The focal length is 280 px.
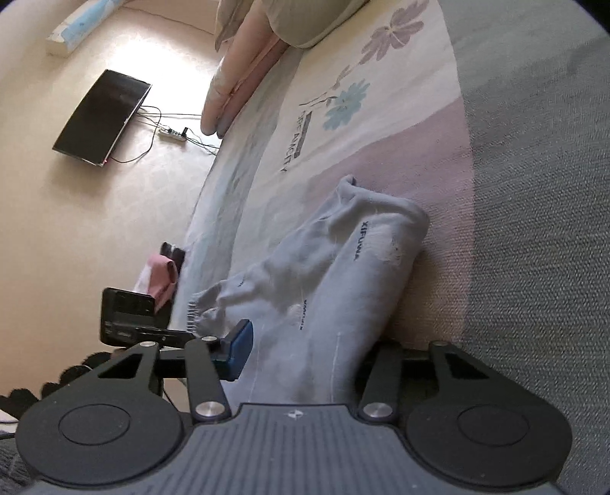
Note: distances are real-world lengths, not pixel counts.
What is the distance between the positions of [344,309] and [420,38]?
237mm

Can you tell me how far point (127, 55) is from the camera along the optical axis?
1518mm

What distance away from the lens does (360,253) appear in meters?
0.11

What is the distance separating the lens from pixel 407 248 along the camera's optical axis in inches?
4.03

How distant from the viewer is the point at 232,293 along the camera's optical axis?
0.829ft

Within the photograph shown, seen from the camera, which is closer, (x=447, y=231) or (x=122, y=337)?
(x=447, y=231)

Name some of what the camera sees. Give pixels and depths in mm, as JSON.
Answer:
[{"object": "power strip", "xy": [172, 133], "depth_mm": 1701}, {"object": "sock", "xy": [362, 259], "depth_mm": 108}, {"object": "pink cloth", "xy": [160, 278], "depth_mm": 894}, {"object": "dark screen", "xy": [101, 118], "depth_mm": 1368}]

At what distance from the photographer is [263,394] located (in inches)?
6.82

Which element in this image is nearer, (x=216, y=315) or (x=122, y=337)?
(x=216, y=315)

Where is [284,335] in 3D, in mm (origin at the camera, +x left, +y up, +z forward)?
(8, -47, 173)

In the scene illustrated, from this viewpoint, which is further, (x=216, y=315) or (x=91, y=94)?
(x=91, y=94)

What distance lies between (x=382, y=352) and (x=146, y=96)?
2214 millimetres

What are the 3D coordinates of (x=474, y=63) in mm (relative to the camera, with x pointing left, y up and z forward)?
(-109, 122, 115)

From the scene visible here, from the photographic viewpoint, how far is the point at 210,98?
1.02m

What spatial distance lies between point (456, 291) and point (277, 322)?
0.12 m

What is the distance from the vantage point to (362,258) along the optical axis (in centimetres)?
10.8

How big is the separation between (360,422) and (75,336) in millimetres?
1908

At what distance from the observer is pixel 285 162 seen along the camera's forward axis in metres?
0.34
